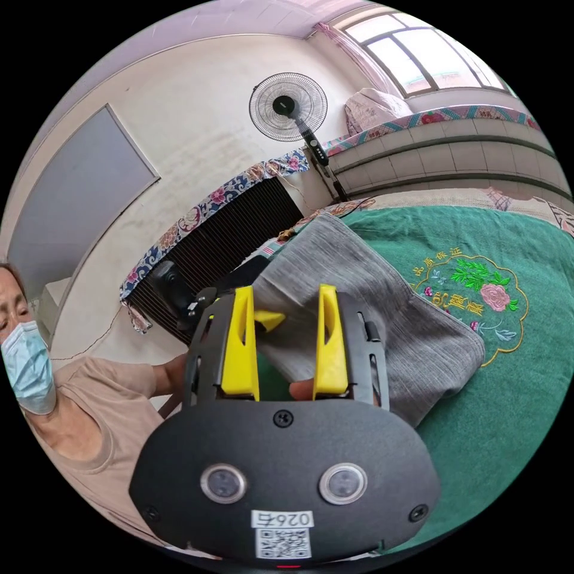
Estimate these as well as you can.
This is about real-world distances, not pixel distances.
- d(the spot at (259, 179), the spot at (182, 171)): 2.9 feet
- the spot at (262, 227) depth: 5.5 feet
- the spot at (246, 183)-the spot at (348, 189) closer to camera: the spot at (246, 183)
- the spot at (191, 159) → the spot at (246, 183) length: 2.4 feet
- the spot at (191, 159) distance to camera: 4.4 feet
